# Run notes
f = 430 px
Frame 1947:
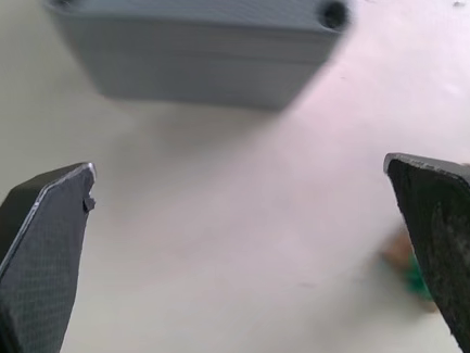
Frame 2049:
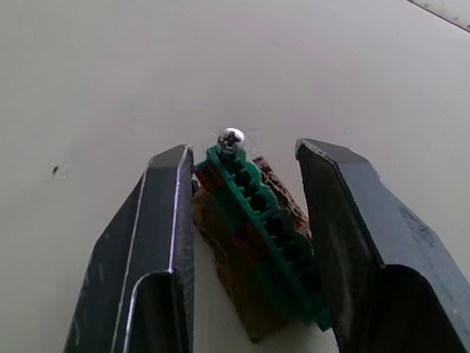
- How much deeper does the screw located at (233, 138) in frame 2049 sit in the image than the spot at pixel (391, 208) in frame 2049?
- Something like 3.4 cm.
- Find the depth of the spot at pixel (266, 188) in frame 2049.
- The depth is 10.0 cm.
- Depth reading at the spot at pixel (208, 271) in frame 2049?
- Approximately 10.7 cm.
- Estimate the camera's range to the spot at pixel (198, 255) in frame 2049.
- About 10.9 cm from the camera.
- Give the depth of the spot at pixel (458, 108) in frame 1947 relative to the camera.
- Estimated at 15.9 cm.
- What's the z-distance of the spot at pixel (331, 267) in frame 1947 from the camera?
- The depth is 14.3 cm.
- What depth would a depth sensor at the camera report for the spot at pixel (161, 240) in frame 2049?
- It's about 6.5 cm away.
